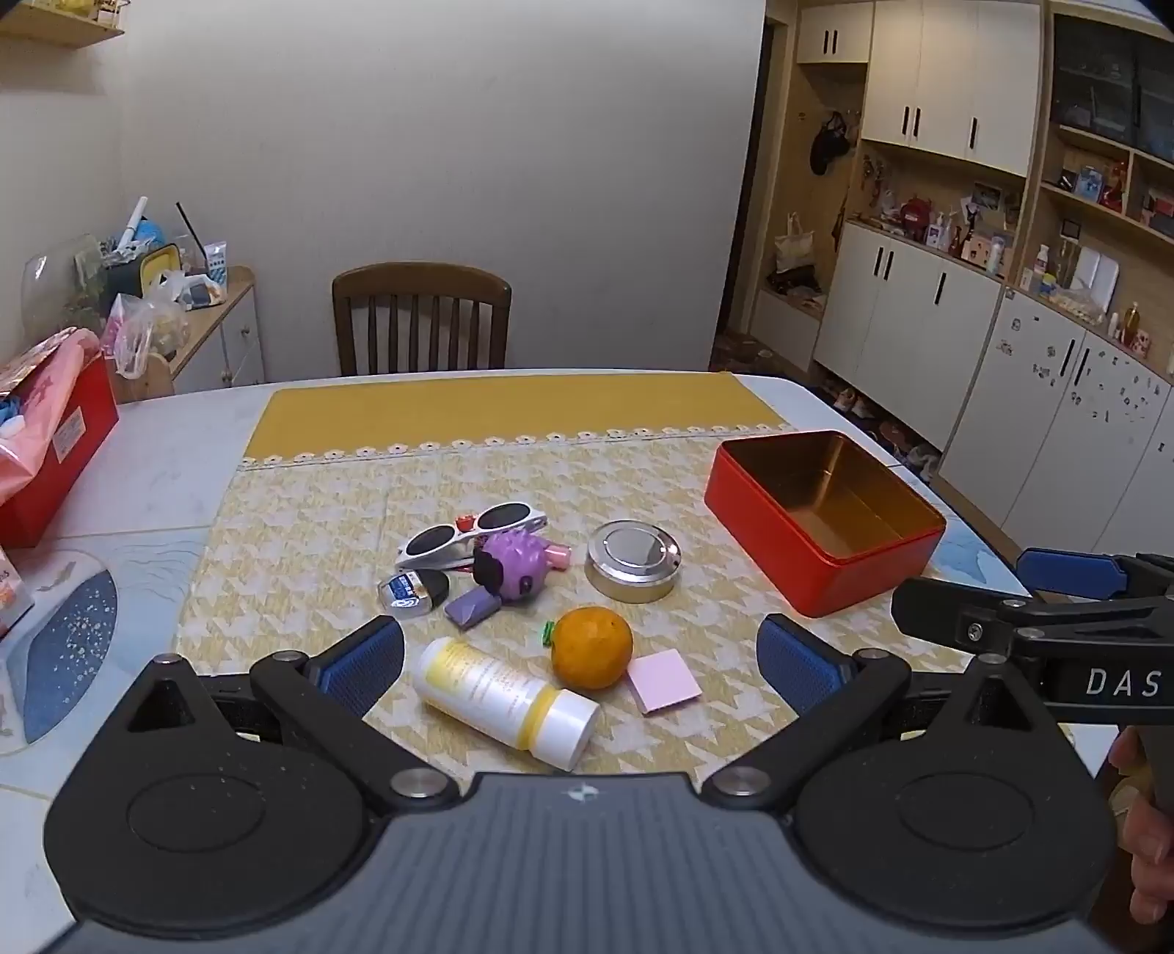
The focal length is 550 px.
Is the purple toy at (511, 564)'s width bigger than 100 mm?
=> no
Which is farther out, the purple toy at (511, 564) or the white bottle at (515, 707)?
=> the purple toy
How far apart, point to point, are the red tin box at (817, 511) and the white bottle at (515, 707) (millimetres)?
=> 405 mm
